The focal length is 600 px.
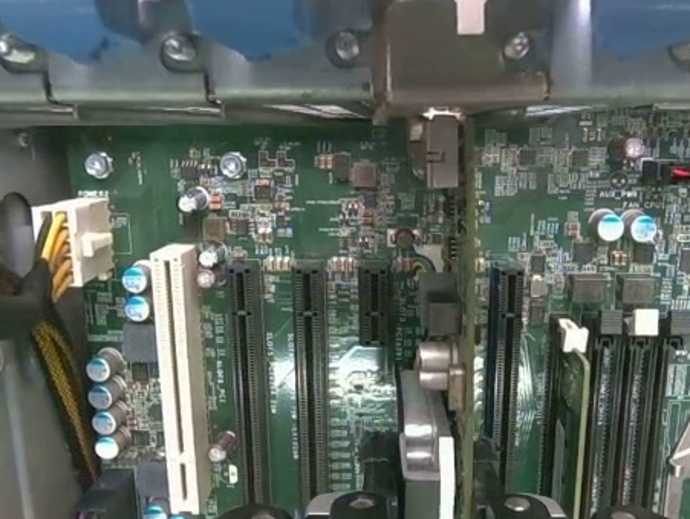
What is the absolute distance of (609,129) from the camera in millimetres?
174

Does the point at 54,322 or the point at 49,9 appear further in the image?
the point at 54,322

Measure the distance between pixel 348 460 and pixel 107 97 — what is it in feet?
0.514

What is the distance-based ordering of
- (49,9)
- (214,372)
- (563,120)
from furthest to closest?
(214,372), (563,120), (49,9)

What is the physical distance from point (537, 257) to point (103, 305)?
0.140m

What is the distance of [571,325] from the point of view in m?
0.177

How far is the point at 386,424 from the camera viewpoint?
20.0 centimetres

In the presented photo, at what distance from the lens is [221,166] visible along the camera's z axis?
188 mm

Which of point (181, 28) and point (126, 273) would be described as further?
point (126, 273)

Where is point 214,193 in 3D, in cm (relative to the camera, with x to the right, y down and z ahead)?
(-4.0, -2.0, 19.0)

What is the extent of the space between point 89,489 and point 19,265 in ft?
0.254

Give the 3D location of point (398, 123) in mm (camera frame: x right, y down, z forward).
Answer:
(16, -41, 180)

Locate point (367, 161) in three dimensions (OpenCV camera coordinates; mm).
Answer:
(7, -30, 183)

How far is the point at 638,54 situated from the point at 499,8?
0.059 ft

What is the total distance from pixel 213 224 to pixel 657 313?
0.445 feet

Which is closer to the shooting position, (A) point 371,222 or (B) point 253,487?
(A) point 371,222

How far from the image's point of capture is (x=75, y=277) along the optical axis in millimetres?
176

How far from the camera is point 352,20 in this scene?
0.072m

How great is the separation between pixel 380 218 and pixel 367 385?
55 millimetres

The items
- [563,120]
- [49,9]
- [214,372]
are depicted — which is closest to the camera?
[49,9]

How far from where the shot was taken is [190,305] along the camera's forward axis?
7.49 inches

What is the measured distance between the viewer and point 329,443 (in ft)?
0.667

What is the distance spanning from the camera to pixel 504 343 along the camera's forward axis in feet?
0.598
